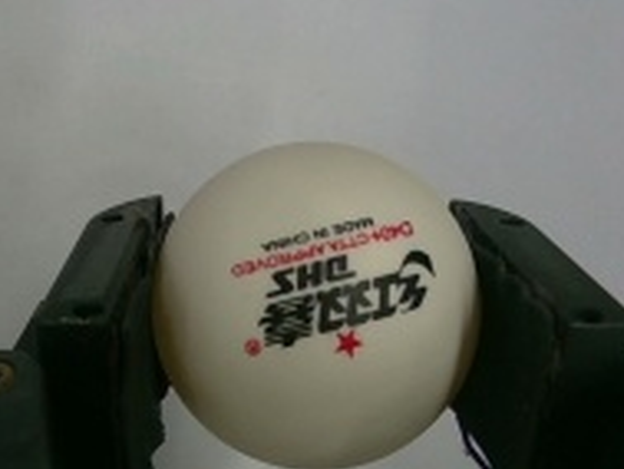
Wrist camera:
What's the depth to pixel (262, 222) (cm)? Roughly 6.6 centimetres.
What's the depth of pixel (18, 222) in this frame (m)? I'd estimate 0.165 metres.
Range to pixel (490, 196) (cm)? Roughly 19.1 centimetres from the viewpoint.
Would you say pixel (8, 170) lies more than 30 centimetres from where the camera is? no
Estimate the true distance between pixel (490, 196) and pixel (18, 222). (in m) ~0.119 metres
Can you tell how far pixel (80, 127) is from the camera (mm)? It's about 170 millimetres away.
